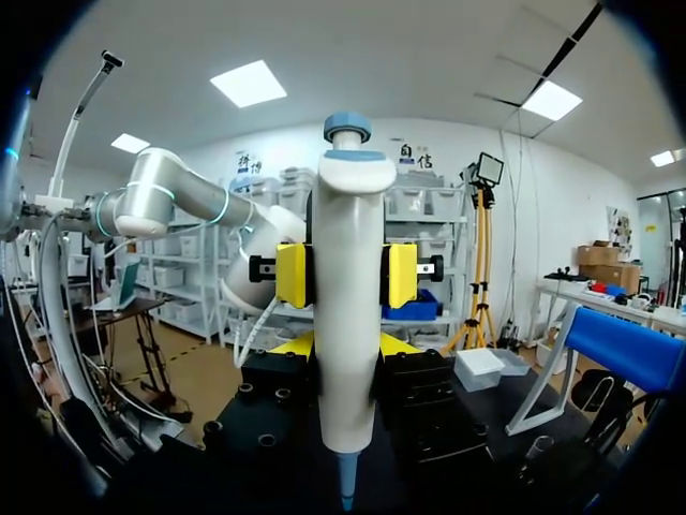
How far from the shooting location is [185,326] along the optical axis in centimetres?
210.3

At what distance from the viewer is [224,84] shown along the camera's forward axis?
1.449m

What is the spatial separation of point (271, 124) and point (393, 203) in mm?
1878

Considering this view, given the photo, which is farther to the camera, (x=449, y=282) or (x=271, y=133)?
(x=271, y=133)

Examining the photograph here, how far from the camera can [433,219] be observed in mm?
1695

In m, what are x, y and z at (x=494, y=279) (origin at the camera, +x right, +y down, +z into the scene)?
(1.634, 0.315, 2.121)

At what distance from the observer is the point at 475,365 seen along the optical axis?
457 mm

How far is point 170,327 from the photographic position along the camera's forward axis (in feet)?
7.241

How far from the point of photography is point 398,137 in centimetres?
227.5

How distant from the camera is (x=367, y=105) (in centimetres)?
207.7

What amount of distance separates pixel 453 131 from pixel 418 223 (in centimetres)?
128.5

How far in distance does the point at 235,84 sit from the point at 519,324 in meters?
4.043

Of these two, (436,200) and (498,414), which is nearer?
(498,414)

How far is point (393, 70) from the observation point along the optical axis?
1.470 m

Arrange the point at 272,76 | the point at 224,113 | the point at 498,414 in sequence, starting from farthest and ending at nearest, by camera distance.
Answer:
the point at 224,113 → the point at 272,76 → the point at 498,414

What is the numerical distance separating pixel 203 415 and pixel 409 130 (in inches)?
127.37

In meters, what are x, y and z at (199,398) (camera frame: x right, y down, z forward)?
(-1.076, 1.073, 1.117)

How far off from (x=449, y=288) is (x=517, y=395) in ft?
6.272

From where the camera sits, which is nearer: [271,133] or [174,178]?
[174,178]

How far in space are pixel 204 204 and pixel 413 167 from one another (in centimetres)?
222.1

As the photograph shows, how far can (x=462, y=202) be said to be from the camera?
1.723 m

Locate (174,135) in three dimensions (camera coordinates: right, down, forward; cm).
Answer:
(-245.4, -163.2, 217.6)

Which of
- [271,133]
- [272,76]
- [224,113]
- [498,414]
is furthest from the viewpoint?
[271,133]
